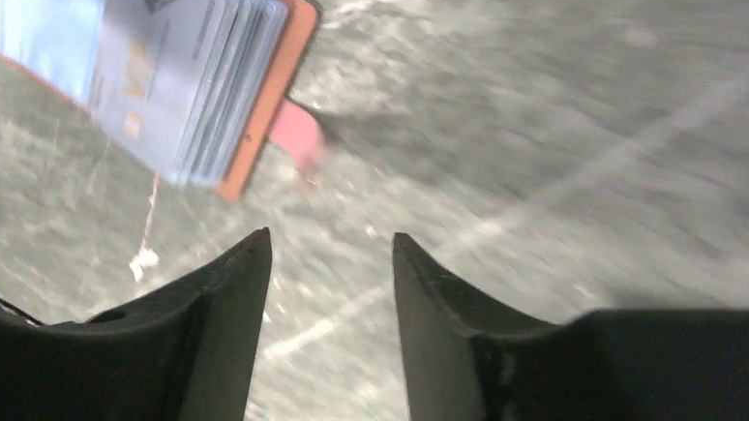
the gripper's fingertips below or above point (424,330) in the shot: Above.
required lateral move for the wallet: Left.
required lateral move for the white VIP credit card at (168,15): Left.
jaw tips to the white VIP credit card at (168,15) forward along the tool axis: 7.6 centimetres.
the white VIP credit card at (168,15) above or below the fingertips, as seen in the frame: Above.
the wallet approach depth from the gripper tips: 7.3 centimetres.
